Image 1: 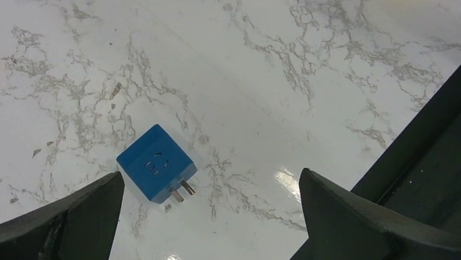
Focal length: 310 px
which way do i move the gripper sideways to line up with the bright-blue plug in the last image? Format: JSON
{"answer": "left"}

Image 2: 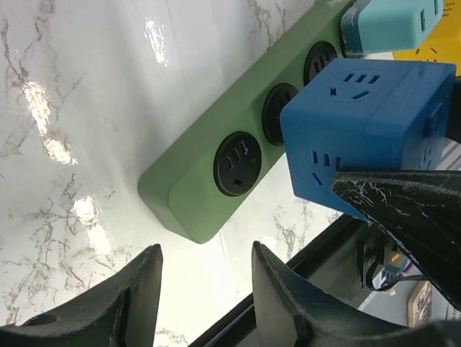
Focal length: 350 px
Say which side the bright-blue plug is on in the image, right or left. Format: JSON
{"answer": "right"}

